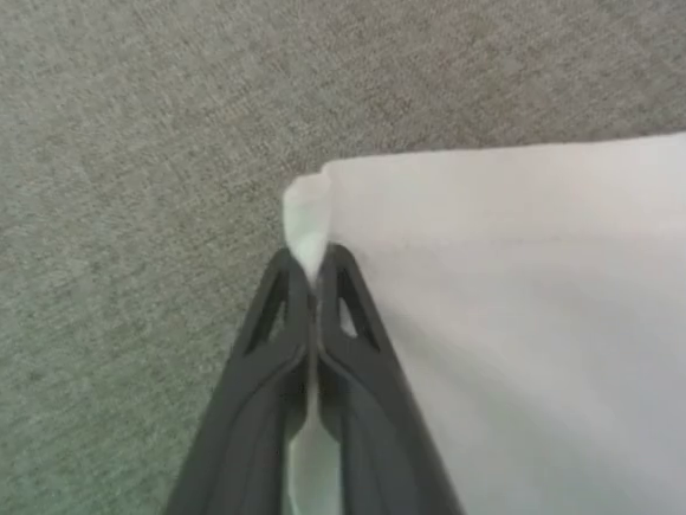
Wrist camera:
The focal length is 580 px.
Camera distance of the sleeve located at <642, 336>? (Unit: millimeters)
about 112 millimeters
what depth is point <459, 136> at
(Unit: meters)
about 0.116 meters
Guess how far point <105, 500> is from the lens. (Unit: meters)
about 0.095 meters
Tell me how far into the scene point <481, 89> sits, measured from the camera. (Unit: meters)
about 0.118 meters
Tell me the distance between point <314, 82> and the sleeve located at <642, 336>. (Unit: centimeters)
about 8.2 centimeters
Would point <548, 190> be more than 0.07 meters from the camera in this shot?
yes
